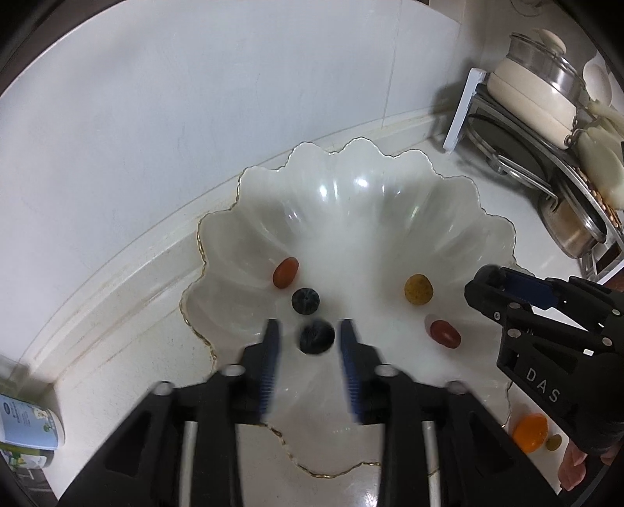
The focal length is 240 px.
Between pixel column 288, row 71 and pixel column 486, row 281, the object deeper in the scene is pixel column 288, row 71.
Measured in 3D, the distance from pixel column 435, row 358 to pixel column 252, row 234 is 18.9 centimetres.
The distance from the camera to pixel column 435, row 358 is 17.2 centimetres.
